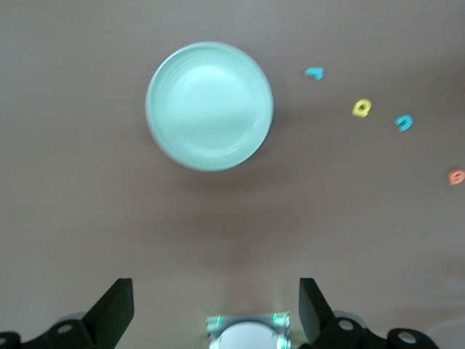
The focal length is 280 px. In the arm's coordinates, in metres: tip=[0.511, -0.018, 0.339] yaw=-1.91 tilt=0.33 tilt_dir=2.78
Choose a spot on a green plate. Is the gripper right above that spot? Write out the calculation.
Green plate: pixel (208, 102)
Going straight down, the gripper lands at: (229, 132)
Error right in the image ≈ -0.032 m
Error up in the image ≈ 0.050 m
Image right, in the arm's axes = (cos(yaw), sin(yaw)) = (cos(-1.91), sin(-1.91)) = (-0.333, -0.943)
Image up, in the arm's axes = (-sin(yaw), cos(yaw)) = (0.943, -0.333)
Move = error right · image right + error up · image up = -0.032 · (-0.333, -0.943) + 0.050 · (0.943, -0.333) = (0.058, 0.014) m
New position = tip + move = (0.511, -0.018) + (0.058, 0.014) = (0.569, -0.004) m
Length of the move = √(0.058² + 0.014²) = 0.060 m
Lined up (within 0.02 m)? 0.060 ≥ 0.02, so no
